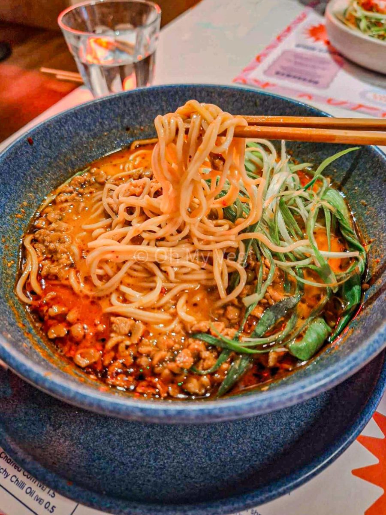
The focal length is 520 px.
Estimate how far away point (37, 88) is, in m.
0.451
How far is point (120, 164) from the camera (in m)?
0.324
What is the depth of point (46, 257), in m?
0.271
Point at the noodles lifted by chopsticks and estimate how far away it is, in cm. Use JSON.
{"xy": [178, 218], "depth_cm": 26.3}
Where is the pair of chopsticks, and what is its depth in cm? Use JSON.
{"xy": [63, 74], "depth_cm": 46.2}
